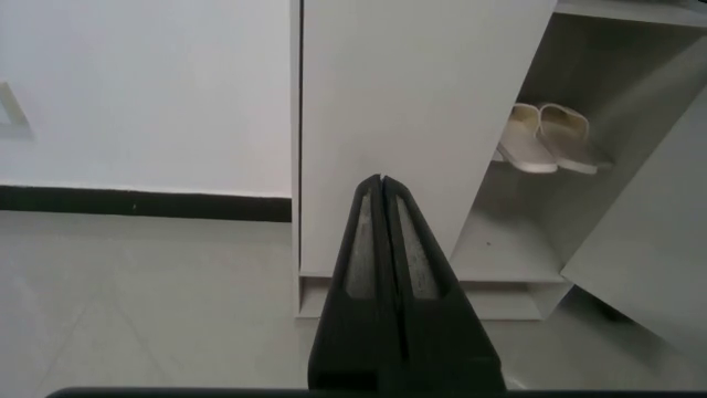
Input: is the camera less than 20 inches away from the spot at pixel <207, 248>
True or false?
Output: false
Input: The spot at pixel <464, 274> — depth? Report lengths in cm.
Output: That's 55.8 centimeters.
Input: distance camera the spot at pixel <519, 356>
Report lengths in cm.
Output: Looks like 59.3 centimeters.
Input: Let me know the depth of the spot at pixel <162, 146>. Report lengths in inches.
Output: Looks like 25.1 inches.
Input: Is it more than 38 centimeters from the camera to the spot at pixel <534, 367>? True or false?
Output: true
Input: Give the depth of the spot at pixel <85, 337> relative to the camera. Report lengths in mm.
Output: 554 millimeters, roughly.
